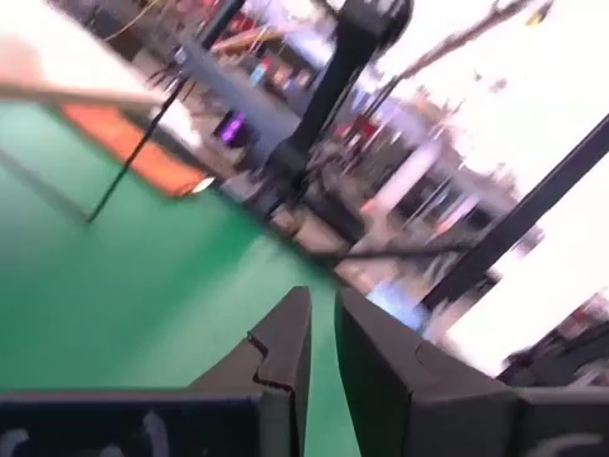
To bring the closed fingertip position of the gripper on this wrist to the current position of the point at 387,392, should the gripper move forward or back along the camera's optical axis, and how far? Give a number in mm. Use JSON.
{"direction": "back", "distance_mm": 42}

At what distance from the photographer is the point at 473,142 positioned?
8.384 ft

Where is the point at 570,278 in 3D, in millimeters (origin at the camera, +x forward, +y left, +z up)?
(2472, -1566, -297)

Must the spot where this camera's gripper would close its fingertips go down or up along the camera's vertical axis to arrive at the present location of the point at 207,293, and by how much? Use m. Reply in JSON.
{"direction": "down", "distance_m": 0.052}

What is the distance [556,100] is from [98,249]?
2.717 meters

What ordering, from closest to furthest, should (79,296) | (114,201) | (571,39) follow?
(79,296) < (114,201) < (571,39)

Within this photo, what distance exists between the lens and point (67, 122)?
21.71 inches

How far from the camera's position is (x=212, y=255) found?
53.1cm

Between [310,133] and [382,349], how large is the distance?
63.1cm

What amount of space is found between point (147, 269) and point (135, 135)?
1.137ft

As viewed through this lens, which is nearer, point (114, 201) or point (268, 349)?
point (268, 349)

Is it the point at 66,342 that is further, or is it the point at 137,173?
the point at 137,173

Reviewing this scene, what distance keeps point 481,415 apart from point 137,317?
0.350 meters

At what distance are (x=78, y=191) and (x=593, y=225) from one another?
2743 millimetres

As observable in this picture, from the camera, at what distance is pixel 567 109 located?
7.887 ft

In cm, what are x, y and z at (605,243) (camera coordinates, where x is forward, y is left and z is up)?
(240.5, -172.1, -8.5)

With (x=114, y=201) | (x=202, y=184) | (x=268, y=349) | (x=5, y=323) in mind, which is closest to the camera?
(x=268, y=349)

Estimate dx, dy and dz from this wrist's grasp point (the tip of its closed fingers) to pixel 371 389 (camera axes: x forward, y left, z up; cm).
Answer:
(-3.5, -0.7, -0.9)

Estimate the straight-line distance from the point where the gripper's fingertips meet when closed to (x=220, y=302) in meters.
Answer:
0.363

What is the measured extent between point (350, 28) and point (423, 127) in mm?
2177

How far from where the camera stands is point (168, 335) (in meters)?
0.354

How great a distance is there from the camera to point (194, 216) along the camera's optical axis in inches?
23.46

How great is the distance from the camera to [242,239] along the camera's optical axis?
0.634 meters

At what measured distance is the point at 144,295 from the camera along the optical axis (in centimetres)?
37.8

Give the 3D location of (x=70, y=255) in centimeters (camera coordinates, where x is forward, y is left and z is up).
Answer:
(34.8, 20.5, -2.4)

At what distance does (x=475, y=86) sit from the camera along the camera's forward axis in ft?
8.234

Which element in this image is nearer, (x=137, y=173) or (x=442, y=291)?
(x=137, y=173)
